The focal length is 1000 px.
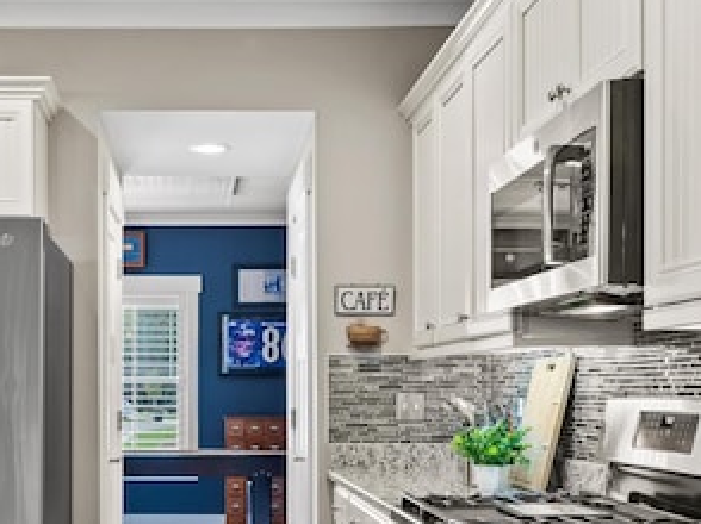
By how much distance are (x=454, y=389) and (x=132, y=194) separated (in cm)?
398

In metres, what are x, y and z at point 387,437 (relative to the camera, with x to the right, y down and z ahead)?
(0.15, 0.71, 4.05)

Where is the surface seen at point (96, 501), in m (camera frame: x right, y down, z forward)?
(-1.01, 0.95, 3.83)

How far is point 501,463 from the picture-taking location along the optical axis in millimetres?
3168

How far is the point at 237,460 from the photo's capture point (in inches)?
235

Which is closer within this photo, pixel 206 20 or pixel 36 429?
pixel 36 429

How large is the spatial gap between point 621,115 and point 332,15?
2237 millimetres

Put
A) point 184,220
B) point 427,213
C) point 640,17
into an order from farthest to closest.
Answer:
point 184,220 > point 427,213 > point 640,17

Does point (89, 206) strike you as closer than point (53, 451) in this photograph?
No

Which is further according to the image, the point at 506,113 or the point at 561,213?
the point at 506,113

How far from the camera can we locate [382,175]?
418cm

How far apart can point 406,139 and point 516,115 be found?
4.44ft

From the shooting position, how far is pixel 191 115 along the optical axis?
415 cm

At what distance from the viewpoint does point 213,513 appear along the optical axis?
329 inches

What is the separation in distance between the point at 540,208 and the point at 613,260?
402 millimetres

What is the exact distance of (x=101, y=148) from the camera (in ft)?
13.3

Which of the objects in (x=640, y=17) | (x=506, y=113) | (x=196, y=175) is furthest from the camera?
(x=196, y=175)

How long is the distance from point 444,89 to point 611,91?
1485mm

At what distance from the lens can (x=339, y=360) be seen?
4.05 metres

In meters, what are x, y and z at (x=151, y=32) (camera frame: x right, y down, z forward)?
(-0.81, -0.93, 4.11)

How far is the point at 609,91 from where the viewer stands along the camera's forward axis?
2.17 meters

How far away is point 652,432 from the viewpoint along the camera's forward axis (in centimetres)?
266

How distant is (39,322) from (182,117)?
4.57 ft
